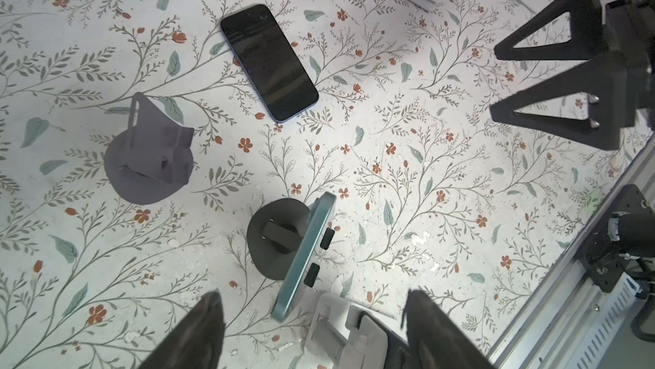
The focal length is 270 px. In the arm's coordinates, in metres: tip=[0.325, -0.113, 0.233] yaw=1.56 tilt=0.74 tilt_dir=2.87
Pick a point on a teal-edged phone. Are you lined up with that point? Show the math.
Teal-edged phone: at (304, 248)
Spot straight below the gripper: (293, 281)
Gap right in the image ≈ 0.006 m
Gap up in the image ≈ 0.014 m
Image right, in the arm's axes = (cos(yaw), sin(yaw)) = (cos(1.56), sin(1.56)) = (0.011, 1.000)
Image up, in the arm's axes = (-sin(yaw), cos(yaw)) = (-1.000, 0.011)
Move = gap right × image right + gap up × image up = 0.006 × (0.011, 1.000) + 0.014 × (-1.000, 0.011) = (-0.014, 0.006) m
Goal = tip + move = (0.325, -0.113) + (-0.014, 0.006) = (0.311, -0.107) m
Length of the move = √((-0.014)² + 0.006²) = 0.015 m
Lined up (within 0.02 m)? 0.015 < 0.02, so yes
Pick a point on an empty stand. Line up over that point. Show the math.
Empty stand: at (147, 154)
Spot straight below the gripper: (293, 281)
Gap right in the image ≈ -0.107 m
Gap up in the image ≈ 0.081 m
Image right, in the arm's axes = (cos(yaw), sin(yaw)) = (cos(1.56), sin(1.56)) = (0.011, 1.000)
Image up, in the arm's axes = (-sin(yaw), cos(yaw)) = (-1.000, 0.011)
Move = gap right × image right + gap up × image up = -0.107 × (0.011, 1.000) + 0.081 × (-1.000, 0.011) = (-0.082, -0.106) m
Goal = tip + move = (0.325, -0.113) + (-0.082, -0.106) = (0.243, -0.219) m
Length of the move = √((-0.082)² + (-0.106)²) = 0.134 m
Lined up to begin with (within 0.02 m)? 0.134 ≥ 0.02, so no
